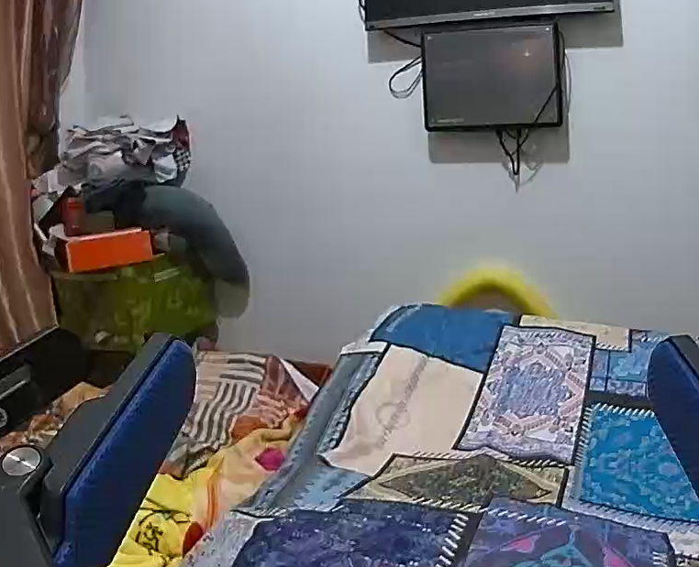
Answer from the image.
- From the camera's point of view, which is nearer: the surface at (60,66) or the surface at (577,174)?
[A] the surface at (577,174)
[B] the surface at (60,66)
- A
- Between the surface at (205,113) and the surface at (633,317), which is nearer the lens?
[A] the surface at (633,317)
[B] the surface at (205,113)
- A
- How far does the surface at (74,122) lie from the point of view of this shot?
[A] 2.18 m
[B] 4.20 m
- A
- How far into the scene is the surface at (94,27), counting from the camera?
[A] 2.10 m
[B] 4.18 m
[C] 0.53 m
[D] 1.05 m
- A
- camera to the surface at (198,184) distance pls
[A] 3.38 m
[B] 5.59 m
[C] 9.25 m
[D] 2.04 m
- D
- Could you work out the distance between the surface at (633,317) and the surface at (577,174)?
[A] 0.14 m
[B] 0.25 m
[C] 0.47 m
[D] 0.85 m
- C
